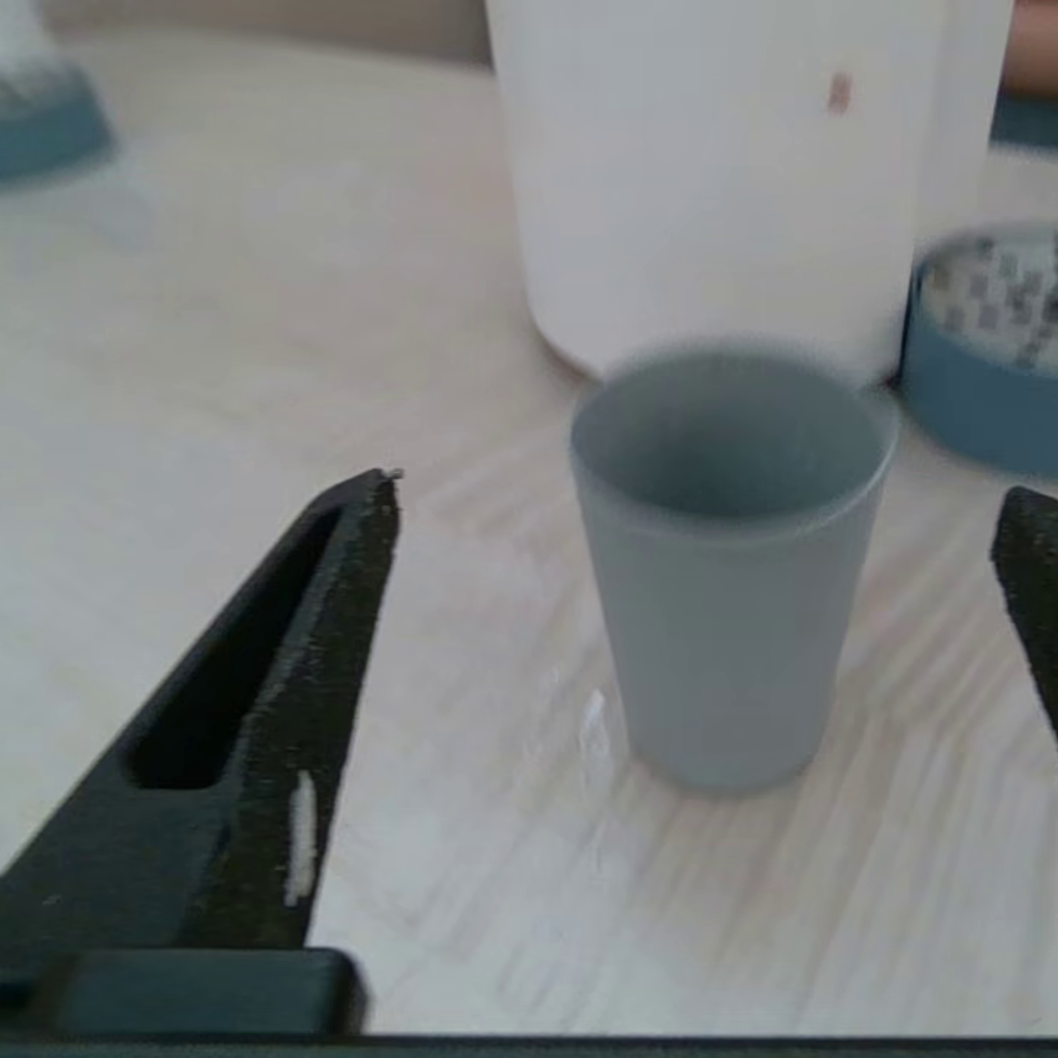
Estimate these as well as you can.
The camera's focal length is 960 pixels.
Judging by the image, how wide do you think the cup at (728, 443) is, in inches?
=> 2.8 in
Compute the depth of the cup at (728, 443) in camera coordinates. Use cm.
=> 27.9 cm
